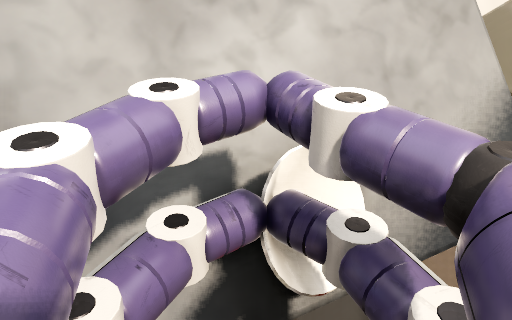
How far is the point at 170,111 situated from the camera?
14.7 cm

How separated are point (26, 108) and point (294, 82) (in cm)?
15.7

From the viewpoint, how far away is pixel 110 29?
256 mm

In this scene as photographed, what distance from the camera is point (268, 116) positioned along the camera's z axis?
17.8 cm

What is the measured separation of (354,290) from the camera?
0.553ft

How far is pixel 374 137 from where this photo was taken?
133 mm

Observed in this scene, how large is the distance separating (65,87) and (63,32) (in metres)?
0.032

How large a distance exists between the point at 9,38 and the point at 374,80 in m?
0.222

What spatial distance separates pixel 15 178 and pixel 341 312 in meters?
1.028

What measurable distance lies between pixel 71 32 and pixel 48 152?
6.56 inches

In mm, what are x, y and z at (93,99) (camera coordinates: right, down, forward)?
(-92, -34, 249)

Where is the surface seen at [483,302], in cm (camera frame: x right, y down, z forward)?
(4.2, 2.6, 8.0)

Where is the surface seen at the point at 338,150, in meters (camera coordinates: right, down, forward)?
(0.028, -0.003, 0.147)

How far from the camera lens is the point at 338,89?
0.159 meters

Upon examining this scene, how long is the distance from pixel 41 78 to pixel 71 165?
159mm

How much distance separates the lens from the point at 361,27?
0.297 meters

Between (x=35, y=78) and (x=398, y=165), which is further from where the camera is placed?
(x=35, y=78)

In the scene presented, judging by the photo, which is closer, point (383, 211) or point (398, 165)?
point (398, 165)

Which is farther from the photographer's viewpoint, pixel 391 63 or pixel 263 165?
pixel 391 63

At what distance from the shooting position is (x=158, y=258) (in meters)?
0.166

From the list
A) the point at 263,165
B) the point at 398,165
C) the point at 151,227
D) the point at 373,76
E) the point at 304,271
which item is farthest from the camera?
the point at 373,76

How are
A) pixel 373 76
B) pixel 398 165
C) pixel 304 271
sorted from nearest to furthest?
pixel 398 165
pixel 304 271
pixel 373 76

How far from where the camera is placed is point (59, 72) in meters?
0.246
